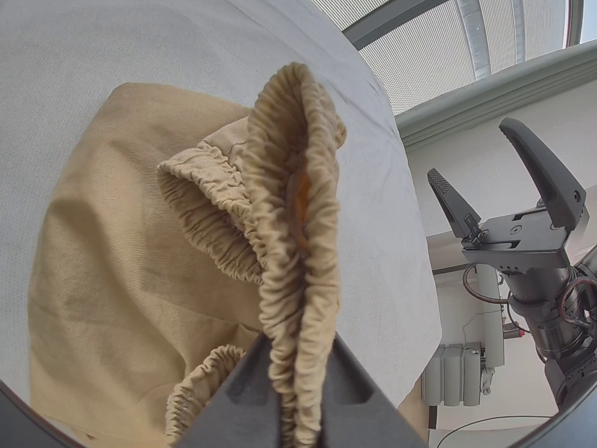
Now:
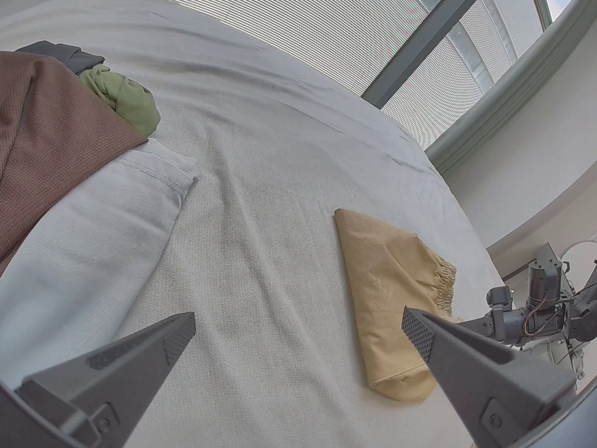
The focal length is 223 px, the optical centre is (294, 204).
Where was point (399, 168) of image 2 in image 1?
[341, 105]
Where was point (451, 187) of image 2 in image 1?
[411, 161]
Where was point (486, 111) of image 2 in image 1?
[474, 97]
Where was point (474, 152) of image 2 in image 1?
[446, 136]
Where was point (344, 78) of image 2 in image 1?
[324, 4]
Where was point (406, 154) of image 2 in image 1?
[364, 100]
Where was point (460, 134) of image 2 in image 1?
[437, 110]
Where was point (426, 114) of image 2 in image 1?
[408, 75]
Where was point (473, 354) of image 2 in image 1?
on the gripper
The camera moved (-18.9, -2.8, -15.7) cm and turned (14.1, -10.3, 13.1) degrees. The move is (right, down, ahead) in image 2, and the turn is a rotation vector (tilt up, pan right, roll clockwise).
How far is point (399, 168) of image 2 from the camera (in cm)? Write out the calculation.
Match in image 1: (341, 105)
Lens distortion: too large to triangulate
Depth ≈ 71.6 cm
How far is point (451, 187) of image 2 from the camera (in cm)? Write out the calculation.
Match in image 1: (411, 161)
Lens distortion: too large to triangulate
Depth ≈ 173.6 cm
